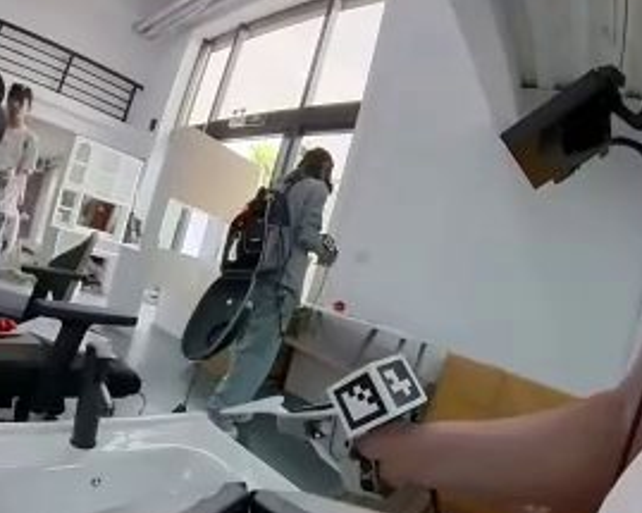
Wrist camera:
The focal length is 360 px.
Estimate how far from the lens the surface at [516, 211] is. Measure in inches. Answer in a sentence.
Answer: From the viewpoint of this photo, the surface at [516, 211] is 96.1 in away.
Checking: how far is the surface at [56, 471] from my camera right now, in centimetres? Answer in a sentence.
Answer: The distance between the lens and the surface at [56, 471] is 35.9 cm.
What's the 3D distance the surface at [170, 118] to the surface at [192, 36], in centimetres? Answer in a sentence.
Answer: In the real scene, the surface at [170, 118] and the surface at [192, 36] are separated by 151.1 cm, point to point.
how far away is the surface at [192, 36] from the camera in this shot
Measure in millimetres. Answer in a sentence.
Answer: The camera sees the surface at [192, 36] at a depth of 5493 mm.
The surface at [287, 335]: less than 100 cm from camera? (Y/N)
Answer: N
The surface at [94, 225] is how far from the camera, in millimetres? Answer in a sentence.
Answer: In this image, the depth of the surface at [94, 225] is roughly 4574 mm.
